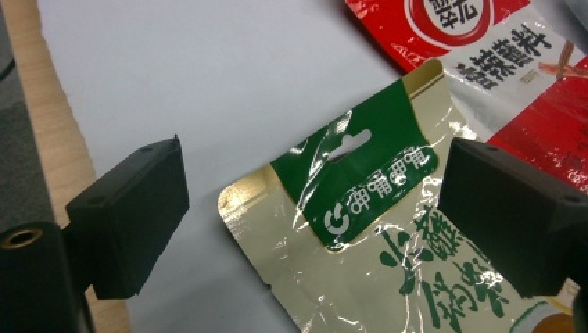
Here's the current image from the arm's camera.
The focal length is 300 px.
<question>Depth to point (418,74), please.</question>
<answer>14.5 centimeters.</answer>
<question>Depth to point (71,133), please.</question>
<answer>12.9 centimeters.</answer>
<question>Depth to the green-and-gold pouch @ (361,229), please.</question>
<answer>13.4 centimeters.</answer>
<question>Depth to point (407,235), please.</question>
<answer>13.8 centimeters.</answer>
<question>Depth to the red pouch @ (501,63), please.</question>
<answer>20.2 centimeters.</answer>
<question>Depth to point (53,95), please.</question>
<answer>13.5 centimeters.</answer>
